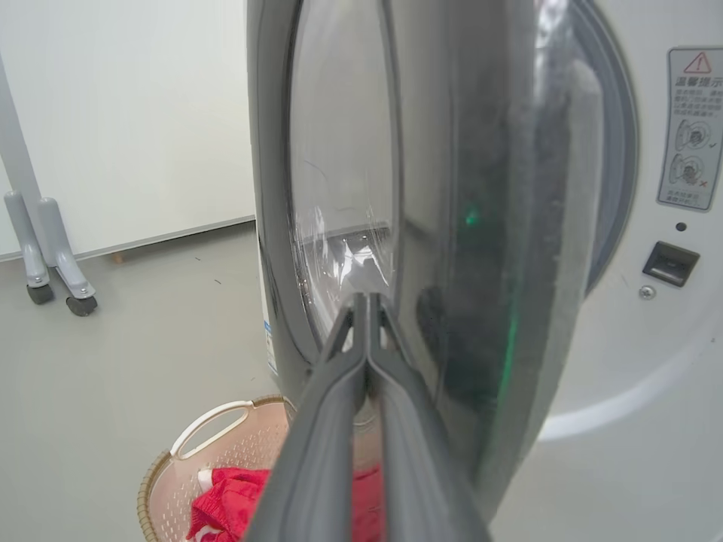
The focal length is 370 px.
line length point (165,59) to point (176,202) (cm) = 34.6
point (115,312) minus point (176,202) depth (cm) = -25.0
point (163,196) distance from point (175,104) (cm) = 23.2
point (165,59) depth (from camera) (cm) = 80.9
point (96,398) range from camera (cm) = 55.6
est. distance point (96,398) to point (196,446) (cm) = 24.7
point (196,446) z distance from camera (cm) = 43.9
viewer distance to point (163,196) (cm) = 94.4
